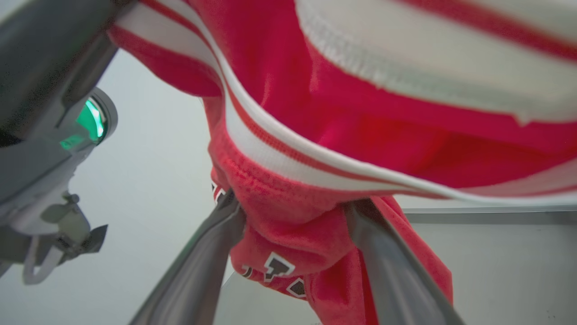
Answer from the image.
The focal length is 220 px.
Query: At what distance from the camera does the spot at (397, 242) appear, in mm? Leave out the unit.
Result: 71
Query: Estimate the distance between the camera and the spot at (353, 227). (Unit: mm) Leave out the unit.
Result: 86
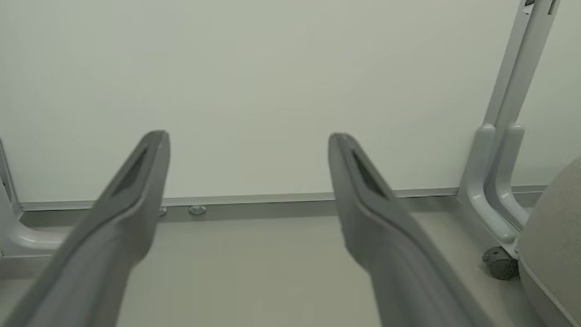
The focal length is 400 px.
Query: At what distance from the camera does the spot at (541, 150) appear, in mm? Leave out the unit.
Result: 900
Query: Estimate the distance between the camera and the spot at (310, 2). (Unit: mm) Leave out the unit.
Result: 630
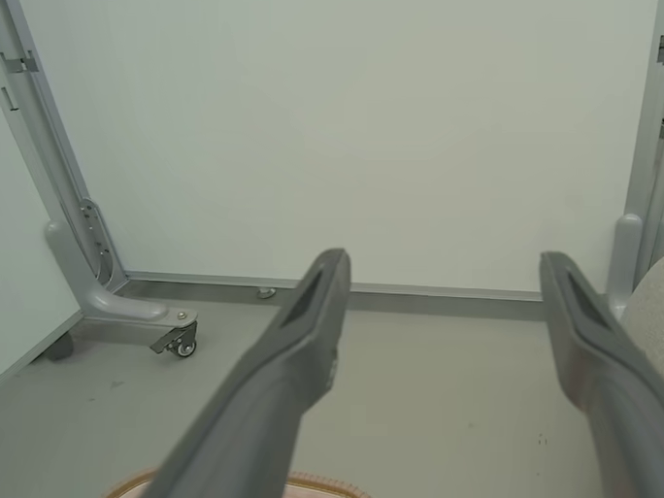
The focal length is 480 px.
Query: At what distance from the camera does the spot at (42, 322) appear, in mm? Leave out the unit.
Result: 838
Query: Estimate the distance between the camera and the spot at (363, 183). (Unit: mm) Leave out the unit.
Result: 756
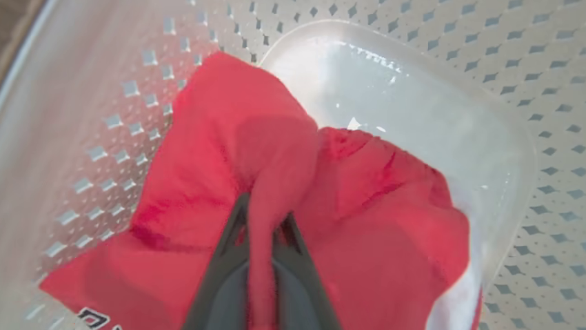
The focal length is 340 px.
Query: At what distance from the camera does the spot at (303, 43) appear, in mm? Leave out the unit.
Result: 192
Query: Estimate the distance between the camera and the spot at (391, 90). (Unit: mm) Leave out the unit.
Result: 197
